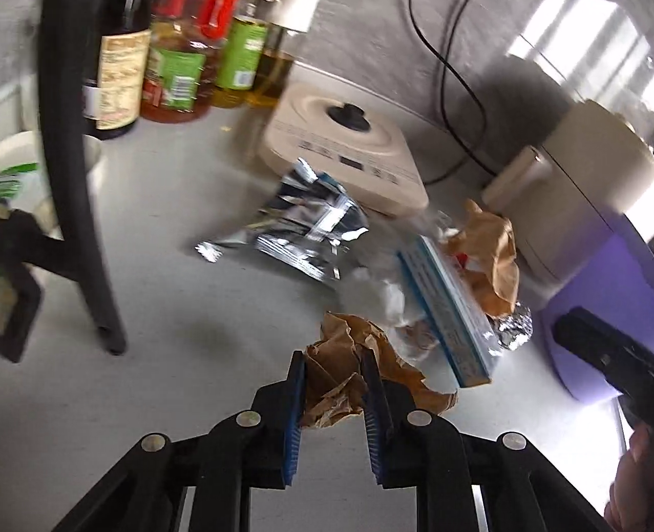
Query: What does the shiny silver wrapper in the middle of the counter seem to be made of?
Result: Foil or metallic plastic film
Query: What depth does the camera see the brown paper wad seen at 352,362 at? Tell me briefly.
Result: 12.5 cm.
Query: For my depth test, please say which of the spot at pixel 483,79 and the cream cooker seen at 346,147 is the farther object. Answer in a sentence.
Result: The spot at pixel 483,79 is further away.
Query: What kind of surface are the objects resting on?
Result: They are resting on a smooth, light grey countertop.
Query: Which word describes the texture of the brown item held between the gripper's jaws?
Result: Crumpled
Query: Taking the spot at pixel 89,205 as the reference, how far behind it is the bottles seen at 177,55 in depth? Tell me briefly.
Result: Around 14.3 cm, I think.
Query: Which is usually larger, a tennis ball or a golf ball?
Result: A tennis ball is usually larger than a golf ball.
